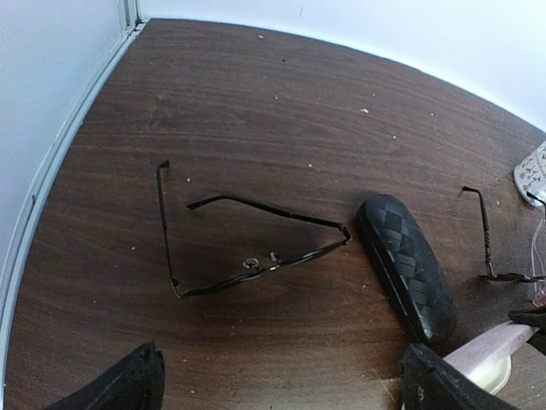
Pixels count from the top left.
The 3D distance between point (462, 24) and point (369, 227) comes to 0.475 m.
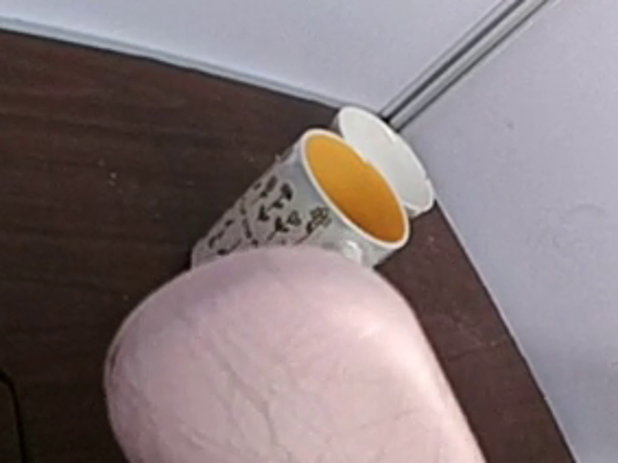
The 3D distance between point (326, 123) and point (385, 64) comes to 0.144 m.
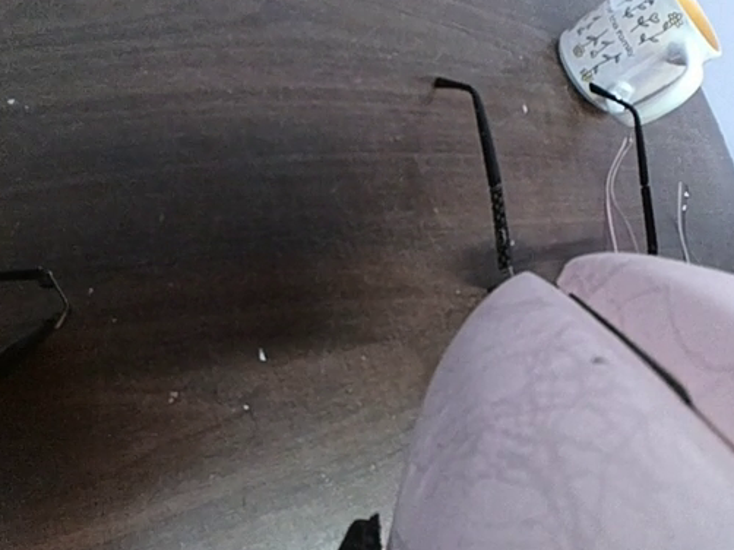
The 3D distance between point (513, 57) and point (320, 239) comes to 0.230 m.
